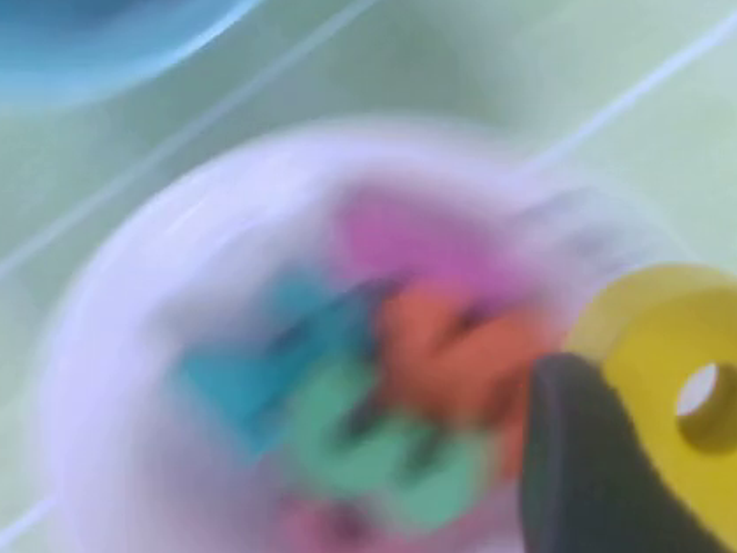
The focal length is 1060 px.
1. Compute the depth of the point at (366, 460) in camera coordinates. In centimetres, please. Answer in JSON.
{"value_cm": 21.5}
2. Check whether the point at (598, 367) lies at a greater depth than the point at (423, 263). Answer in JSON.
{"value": false}
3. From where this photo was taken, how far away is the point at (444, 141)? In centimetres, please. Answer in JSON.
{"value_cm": 20.2}
